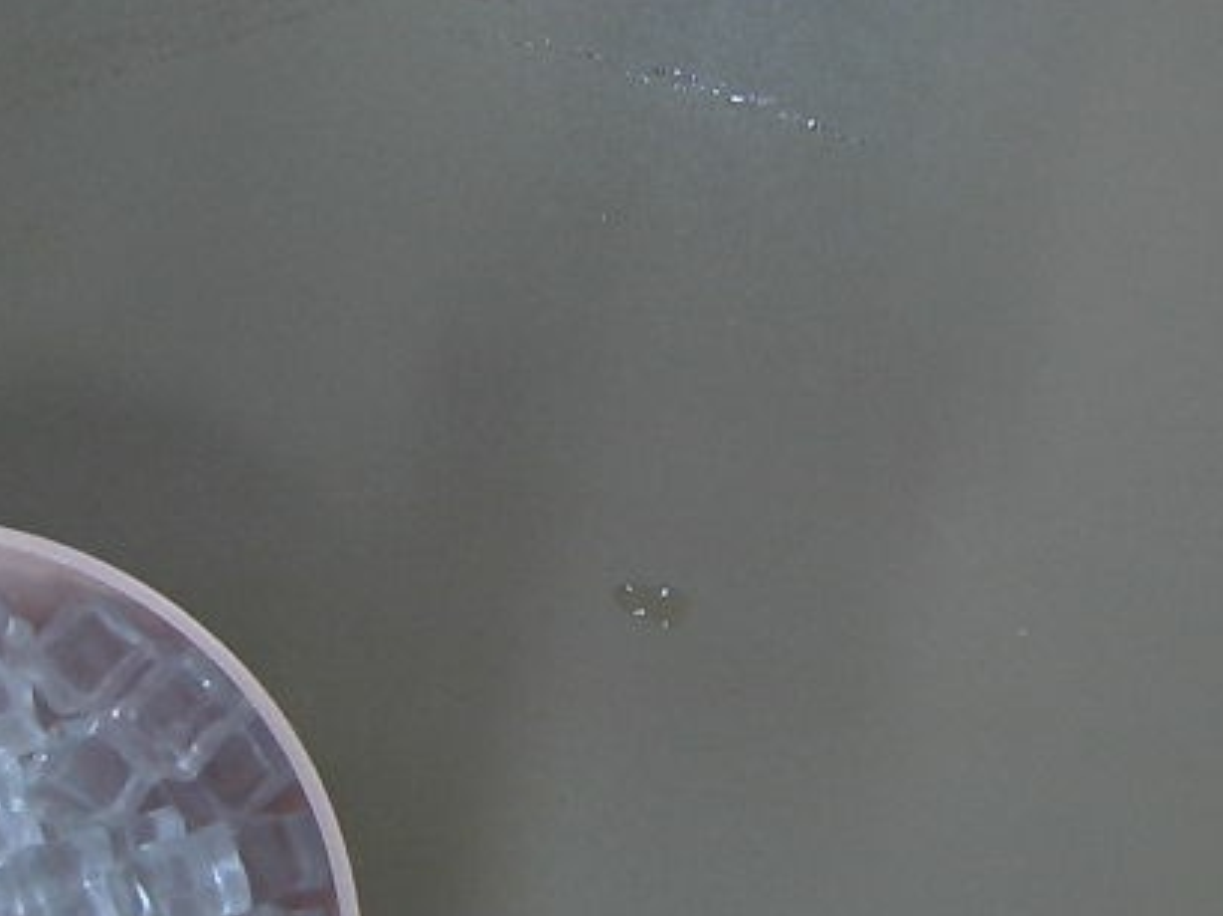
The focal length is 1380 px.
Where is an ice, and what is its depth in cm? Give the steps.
Location: (192, 881)
Endpoints: (131, 902), (243, 869)
Apparent span = sqrt((243 - 131)^2 + (902 - 869)^2) = 117 px
Physical span: about 2.6 cm
Distance from the camera = focal length * physical span / apparent span = 1380 * 2.6 / 117 = 30.7 cm
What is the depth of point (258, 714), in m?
0.308
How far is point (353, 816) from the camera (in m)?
0.385
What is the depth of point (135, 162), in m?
0.401
